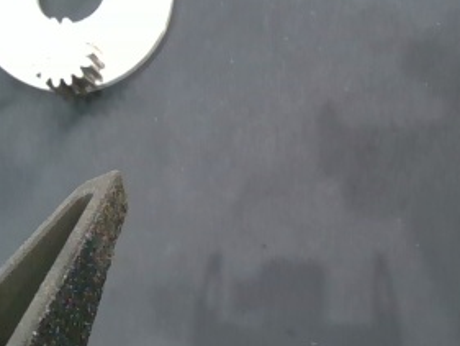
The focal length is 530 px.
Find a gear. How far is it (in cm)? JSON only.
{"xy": [69, 64], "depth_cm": 34.9}
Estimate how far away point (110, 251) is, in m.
0.12
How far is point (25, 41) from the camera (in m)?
0.35
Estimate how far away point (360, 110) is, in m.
0.35
